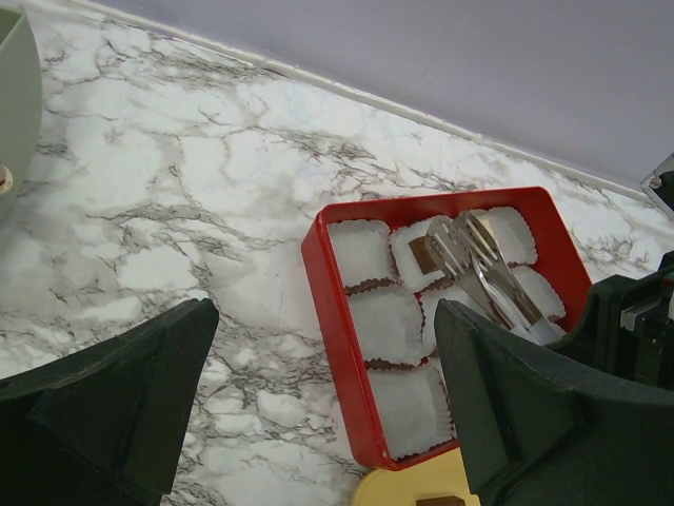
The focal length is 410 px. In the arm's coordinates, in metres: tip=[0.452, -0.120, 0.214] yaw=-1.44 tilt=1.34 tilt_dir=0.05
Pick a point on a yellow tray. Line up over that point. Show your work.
Yellow tray: at (438, 477)
Where the gripper would land: (252, 389)
Offset right in the picture ≈ 0.153 m
Offset up in the picture ≈ -0.062 m
Picture right, in the arm's axes = (cos(yaw), sin(yaw)) = (cos(-1.44), sin(-1.44)) = (0.130, -0.991)
Picture up, in the arm's axes = (-sin(yaw), cos(yaw)) = (0.991, 0.130)
Move = offset right × picture right + offset up × picture up = 0.153 × (0.130, -0.991) + (-0.062) × (0.991, 0.130) = (-0.042, -0.160) m
Goal = tip + move = (0.452, -0.120) + (-0.042, -0.160) = (0.410, -0.280) m
Distance to move = √((-0.042)² + (-0.160)²) = 0.165 m
Lined up already (within 0.02 m)? 0.165 ≥ 0.02, so no
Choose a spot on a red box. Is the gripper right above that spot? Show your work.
Red box: at (560, 264)
Where the gripper would land: (252, 389)
Offset right in the picture ≈ 0.286 m
Offset up in the picture ≈ 0.125 m
Picture right, in the arm's axes = (cos(yaw), sin(yaw)) = (cos(-1.44), sin(-1.44)) = (0.130, -0.991)
Picture up, in the arm's axes = (-sin(yaw), cos(yaw)) = (0.991, 0.130)
Move = offset right × picture right + offset up × picture up = 0.286 × (0.130, -0.991) + 0.125 × (0.991, 0.130) = (0.161, -0.267) m
Goal = tip + move = (0.452, -0.120) + (0.161, -0.267) = (0.613, -0.387) m
Distance to move = √(0.161² + (-0.267)²) = 0.312 m
Lined up (within 0.02 m)? 0.312 ≥ 0.02, so no
